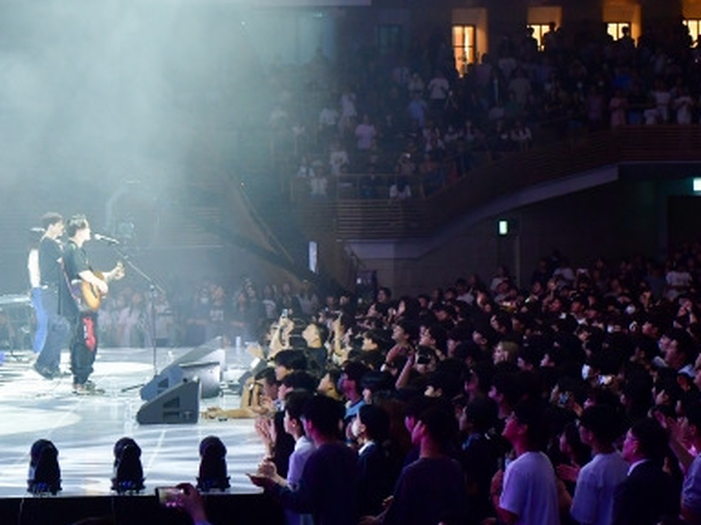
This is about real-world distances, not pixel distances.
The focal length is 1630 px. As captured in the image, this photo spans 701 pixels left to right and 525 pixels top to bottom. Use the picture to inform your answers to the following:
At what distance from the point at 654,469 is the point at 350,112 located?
24.9 metres

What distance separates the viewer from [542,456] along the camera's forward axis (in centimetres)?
756

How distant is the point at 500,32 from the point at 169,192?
12405 millimetres

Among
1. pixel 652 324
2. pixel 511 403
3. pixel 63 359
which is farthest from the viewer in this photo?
pixel 63 359

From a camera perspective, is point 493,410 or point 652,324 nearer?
point 493,410

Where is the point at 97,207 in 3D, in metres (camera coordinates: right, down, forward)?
(-4.31, -0.94, 27.63)

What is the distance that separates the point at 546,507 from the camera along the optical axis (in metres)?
7.51

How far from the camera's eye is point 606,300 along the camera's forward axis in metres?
17.4

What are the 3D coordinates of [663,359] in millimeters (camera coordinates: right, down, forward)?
(2399, 743, 12583)

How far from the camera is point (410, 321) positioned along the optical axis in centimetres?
1496

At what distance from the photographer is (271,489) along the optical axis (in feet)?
25.7

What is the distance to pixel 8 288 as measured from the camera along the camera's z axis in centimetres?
2698

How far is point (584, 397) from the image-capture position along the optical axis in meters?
9.31

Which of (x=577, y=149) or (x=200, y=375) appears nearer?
(x=200, y=375)

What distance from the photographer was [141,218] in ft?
89.2

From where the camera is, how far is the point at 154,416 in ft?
47.2

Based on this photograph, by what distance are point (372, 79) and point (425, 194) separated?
448cm

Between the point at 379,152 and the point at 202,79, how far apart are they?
454cm

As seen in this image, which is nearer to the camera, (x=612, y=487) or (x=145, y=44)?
(x=612, y=487)

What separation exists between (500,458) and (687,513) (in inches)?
62.2

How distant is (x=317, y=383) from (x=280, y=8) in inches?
992

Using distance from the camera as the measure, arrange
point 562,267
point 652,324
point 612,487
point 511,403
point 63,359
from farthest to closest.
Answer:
point 562,267 → point 63,359 → point 652,324 → point 511,403 → point 612,487

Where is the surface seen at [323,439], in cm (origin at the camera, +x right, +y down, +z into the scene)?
(-13, 85, 785)
